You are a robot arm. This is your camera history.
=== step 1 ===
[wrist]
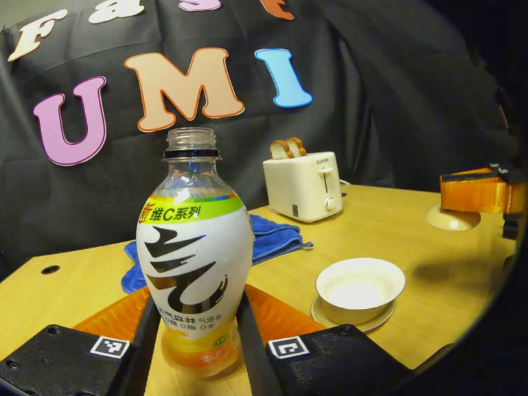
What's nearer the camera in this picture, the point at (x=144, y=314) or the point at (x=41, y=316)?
point at (x=144, y=314)
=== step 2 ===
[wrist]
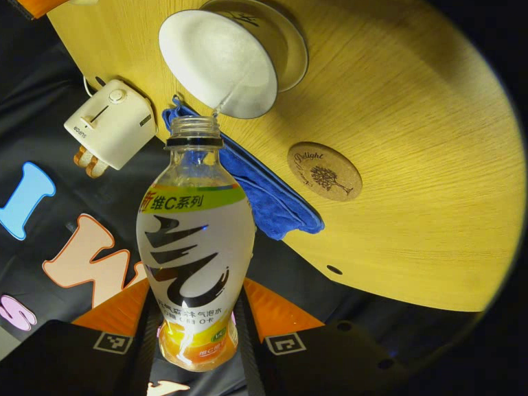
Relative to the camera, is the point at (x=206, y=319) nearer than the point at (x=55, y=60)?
yes
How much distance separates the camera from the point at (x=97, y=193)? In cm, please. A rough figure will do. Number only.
54
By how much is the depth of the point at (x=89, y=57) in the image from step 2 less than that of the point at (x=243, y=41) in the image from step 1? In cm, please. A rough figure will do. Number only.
41
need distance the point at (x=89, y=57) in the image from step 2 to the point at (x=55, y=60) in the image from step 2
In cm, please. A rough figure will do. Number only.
51
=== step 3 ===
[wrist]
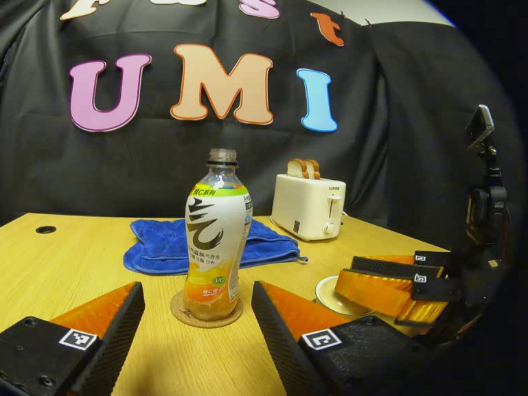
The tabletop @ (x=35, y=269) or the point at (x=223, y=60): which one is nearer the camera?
tabletop @ (x=35, y=269)
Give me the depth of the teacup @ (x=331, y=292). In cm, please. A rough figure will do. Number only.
23
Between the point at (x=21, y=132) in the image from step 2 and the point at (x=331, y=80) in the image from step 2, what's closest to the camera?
point at (x=331, y=80) in the image from step 2
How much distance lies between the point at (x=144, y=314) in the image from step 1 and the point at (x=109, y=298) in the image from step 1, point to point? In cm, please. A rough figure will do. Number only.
25
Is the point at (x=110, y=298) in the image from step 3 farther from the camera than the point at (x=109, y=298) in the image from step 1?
no
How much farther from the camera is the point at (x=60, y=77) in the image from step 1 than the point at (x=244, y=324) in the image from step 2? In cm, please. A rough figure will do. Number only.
30
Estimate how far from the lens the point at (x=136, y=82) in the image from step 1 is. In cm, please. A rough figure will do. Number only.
52
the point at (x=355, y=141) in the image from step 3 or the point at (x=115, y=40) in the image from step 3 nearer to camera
point at (x=115, y=40) in the image from step 3
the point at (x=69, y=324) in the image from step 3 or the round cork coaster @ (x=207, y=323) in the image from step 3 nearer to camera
point at (x=69, y=324) in the image from step 3
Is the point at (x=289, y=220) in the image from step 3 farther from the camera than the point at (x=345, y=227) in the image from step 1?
yes
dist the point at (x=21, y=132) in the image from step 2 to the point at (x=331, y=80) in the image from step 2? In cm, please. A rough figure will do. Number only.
94
